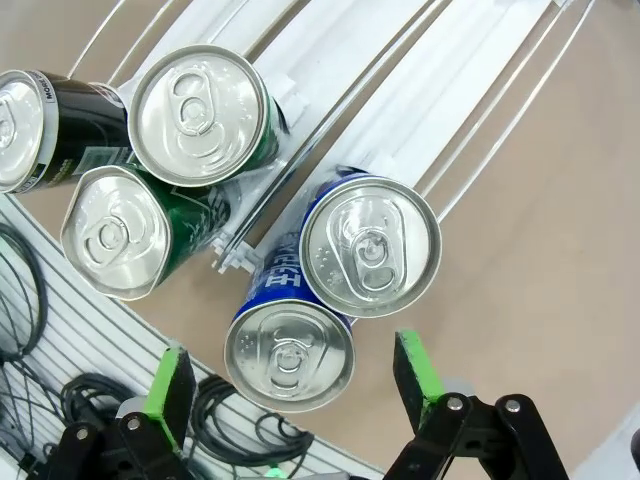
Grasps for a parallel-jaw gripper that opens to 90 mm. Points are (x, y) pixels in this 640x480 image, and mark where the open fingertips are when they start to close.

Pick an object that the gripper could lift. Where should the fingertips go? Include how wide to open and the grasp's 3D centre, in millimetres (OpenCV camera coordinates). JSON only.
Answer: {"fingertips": [[263, 240], [381, 321]], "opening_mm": 64, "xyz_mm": [2, 15, 157]}

